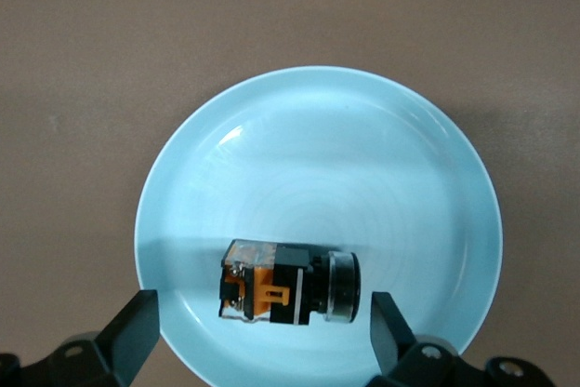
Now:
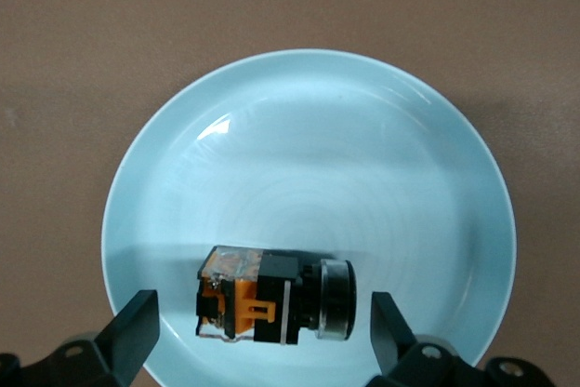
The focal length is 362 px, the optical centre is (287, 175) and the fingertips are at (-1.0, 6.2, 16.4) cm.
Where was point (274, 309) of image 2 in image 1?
[288, 293]
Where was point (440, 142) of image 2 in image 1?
[435, 148]
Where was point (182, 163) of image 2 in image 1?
[205, 165]
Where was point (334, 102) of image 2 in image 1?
[341, 112]
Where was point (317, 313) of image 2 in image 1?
[326, 298]
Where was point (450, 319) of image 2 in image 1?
[443, 308]
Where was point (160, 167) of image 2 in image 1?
[186, 169]
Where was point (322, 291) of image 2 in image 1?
[330, 279]
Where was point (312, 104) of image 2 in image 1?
[321, 113]
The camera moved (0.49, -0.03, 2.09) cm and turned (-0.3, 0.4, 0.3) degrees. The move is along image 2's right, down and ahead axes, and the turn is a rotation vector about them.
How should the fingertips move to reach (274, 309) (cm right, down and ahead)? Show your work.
In image 1: (288, 293)
Lens distortion: small
With the camera's turn undone = (288, 293) rotated by (0.3, -0.4, -0.3) degrees = (286, 291)
Parallax in y = 291 - 309 = -18 px
Pixels from centre = 291 - 175 = 116 px
Depth = (focal length * move down - pixels from centre * move ahead) / parallax = (362 * (-0.03) - 116 * 2.09) / (-18) = (-10.86 - 242.44) / (-18) = -253.3 / (-18) = 14.1 cm
Right of the camera = (x - centre x) * depth / focal length = (274 - 287) * 14.1 / 362 = -0.5 cm
Down from the camera = (y - centre y) * depth / focal length = (309 - 175) * 14.1 / 362 = 5.2 cm
Offset = (right, down, depth) - fingertips = (-0.5, 5.2, 14.1) - (-1.0, 6.2, 16.4) = (0.5, -1.0, -2.3) cm
Between the fingers? maybe
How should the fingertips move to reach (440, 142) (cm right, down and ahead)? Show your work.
In image 1: (435, 148)
Lens distortion: small
With the camera's turn undone = (435, 148) rotated by (0.3, -0.4, -0.3) degrees = (432, 145)
Parallax in x = 432 - 440 = -8 px, too small to triangulate
Estimated depth: about 16.1 cm
Right of the camera = (x - centre x) * depth / focal length = (440 - 287) * 16.1 / 362 = 6.8 cm
Down from the camera = (y - centre y) * depth / focal length = (142 - 175) * 16.1 / 362 = -1.5 cm
Offset = (right, down, depth) - fingertips = (6.8, -1.5, 16.1) - (-1.0, 6.2, 16.4) = (7.8, -7.7, -0.3) cm
Between the fingers? no
